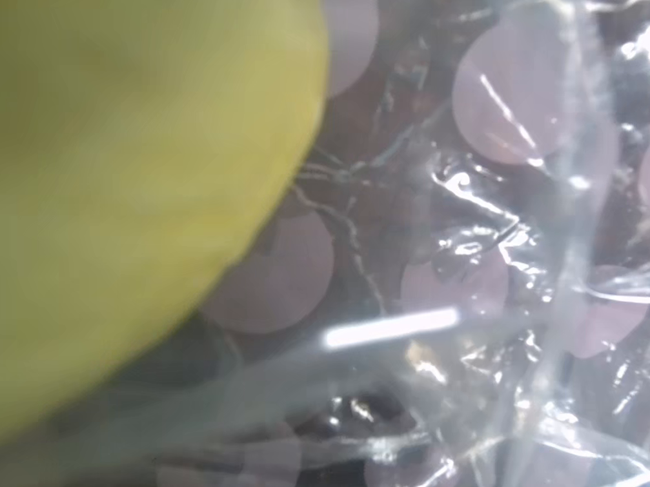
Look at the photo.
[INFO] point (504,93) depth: 0.082 metres.
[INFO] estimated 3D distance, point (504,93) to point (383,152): 0.027 metres.
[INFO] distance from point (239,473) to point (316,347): 0.029 metres.
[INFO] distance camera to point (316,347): 0.091 metres.
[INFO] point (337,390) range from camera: 0.093 metres.
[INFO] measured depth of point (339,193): 0.085 metres.
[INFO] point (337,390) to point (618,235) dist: 0.073 metres.
